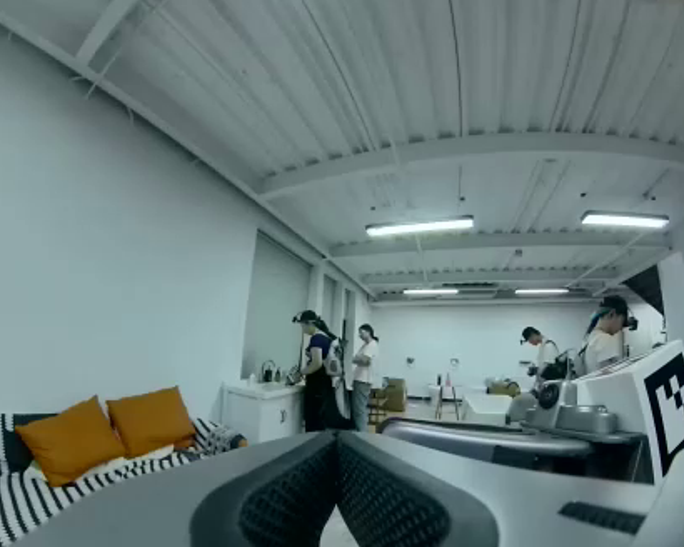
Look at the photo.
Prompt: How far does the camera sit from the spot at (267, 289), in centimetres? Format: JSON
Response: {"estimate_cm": 309.1}

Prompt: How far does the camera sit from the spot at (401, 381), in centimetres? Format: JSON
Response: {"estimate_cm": 447.7}

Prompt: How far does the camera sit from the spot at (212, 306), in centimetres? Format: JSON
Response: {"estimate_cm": 211.4}

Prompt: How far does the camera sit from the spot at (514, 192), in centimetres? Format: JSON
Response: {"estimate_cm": 246.6}

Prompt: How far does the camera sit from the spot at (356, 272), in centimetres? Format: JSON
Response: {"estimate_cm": 516.0}

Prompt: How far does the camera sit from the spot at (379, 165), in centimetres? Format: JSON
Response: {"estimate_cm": 208.5}

